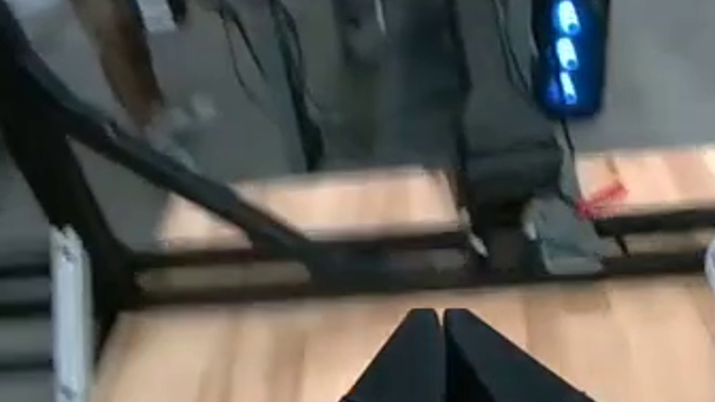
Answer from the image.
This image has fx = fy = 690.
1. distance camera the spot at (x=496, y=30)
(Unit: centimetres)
Its depth is about 58 cm.
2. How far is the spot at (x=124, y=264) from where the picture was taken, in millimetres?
637 mm or so.
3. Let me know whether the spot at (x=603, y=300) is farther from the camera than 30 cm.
Yep
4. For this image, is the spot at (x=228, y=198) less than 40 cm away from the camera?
Nope
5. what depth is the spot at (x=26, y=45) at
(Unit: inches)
That's 20 in.
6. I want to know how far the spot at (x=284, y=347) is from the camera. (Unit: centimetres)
Somewhere near 60 cm.
